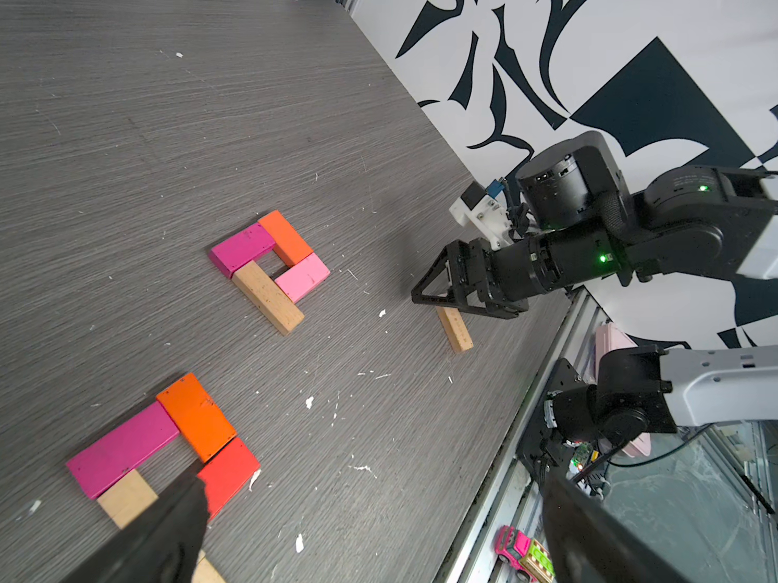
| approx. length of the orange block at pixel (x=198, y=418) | 6 cm |
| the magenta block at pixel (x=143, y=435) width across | 3 cm |
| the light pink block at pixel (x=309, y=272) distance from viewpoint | 38 cm |
